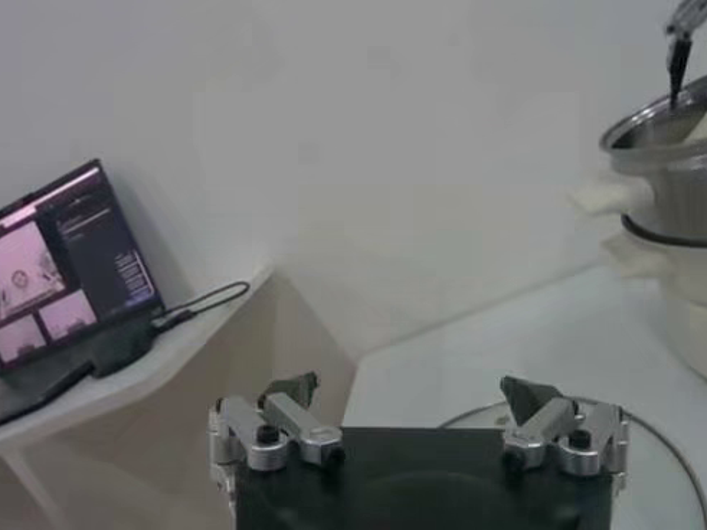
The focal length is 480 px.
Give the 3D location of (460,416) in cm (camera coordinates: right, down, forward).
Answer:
(11.9, 16.9, 51.9)

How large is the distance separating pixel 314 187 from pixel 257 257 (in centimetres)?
15.1

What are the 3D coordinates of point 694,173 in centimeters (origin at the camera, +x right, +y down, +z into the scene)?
(22.3, -6.0, 29.0)

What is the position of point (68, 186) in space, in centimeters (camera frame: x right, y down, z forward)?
(-44.5, -12.3, 77.6)

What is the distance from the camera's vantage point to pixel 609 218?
655mm

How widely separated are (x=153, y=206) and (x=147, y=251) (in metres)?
0.078

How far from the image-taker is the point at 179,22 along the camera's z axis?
2.313ft

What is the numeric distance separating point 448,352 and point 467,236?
0.175m

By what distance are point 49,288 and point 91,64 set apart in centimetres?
36.4

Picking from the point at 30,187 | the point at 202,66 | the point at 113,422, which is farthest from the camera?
the point at 113,422

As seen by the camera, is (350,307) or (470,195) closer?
(470,195)

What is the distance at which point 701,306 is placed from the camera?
0.346m

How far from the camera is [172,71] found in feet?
2.386

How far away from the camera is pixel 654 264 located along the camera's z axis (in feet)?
1.174

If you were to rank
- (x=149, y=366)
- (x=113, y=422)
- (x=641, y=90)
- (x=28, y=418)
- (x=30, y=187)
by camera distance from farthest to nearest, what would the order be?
1. (x=113, y=422)
2. (x=30, y=187)
3. (x=641, y=90)
4. (x=28, y=418)
5. (x=149, y=366)

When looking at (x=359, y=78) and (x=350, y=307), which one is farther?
(x=350, y=307)

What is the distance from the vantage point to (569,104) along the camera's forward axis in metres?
0.626

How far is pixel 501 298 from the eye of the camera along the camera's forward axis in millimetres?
720

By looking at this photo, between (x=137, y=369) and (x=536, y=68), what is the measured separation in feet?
2.005

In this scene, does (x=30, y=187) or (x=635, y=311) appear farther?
(x=30, y=187)

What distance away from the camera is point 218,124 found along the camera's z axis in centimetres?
73.6

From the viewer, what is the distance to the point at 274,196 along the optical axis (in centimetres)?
74.9

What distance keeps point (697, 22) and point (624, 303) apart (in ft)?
1.049
